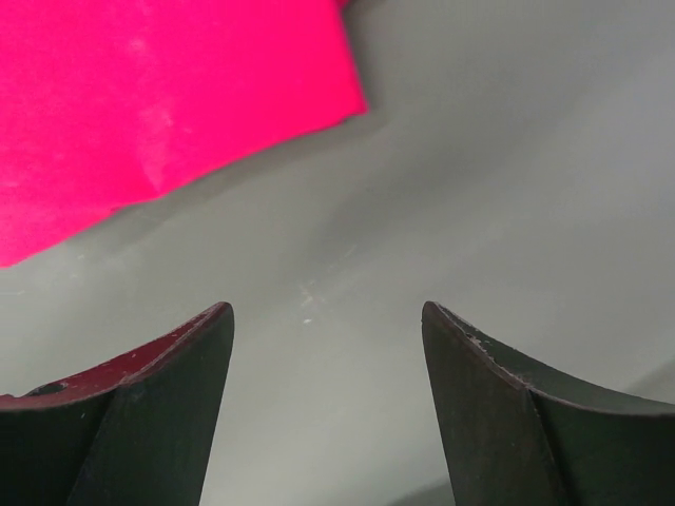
Between the shirt at x=157, y=95 and pixel x=42, y=330, the nearer to the camera turns out to be the shirt at x=157, y=95.
A straight line from pixel x=313, y=134 to the shirt at x=157, y=95 would be 2.7 inches long.
The distance separating pixel x=42, y=330 and pixel x=229, y=96 is roughly 7.1 inches.
The camera sees pixel x=284, y=361 at a depth of 9.4 inches.
The distance from the camera to pixel x=315, y=139 is 7.8 inches.
In this photo, of pixel x=313, y=134 and pixel x=229, y=96, the more distant one is pixel x=313, y=134.
In this image, the depth of pixel x=315, y=260 is roughly 8.6 inches.
The camera is separated from pixel x=505, y=176 by 7.9 inches.
